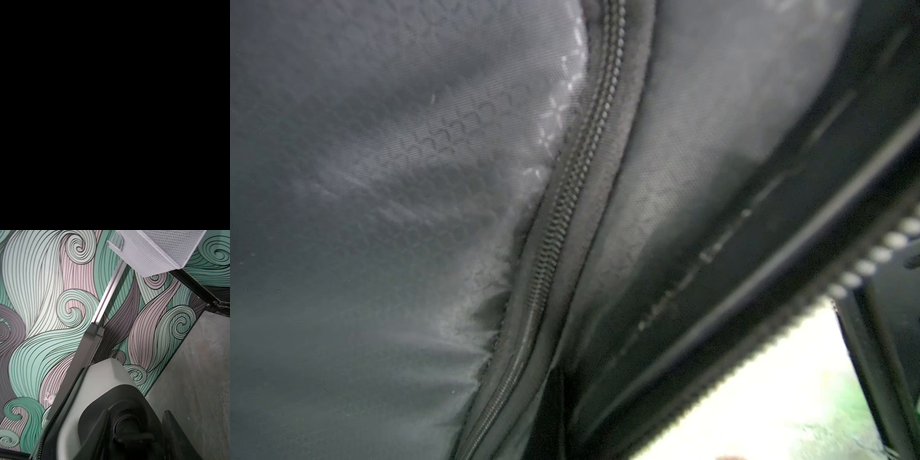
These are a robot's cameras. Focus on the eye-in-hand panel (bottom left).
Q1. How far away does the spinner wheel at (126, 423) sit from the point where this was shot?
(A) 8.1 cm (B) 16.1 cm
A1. A

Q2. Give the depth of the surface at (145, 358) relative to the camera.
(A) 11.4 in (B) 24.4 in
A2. B

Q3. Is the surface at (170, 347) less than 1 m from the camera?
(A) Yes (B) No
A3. A

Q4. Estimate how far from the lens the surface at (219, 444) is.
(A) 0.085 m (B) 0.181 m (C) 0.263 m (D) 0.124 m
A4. C

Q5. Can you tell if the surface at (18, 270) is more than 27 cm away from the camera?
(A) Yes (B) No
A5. A

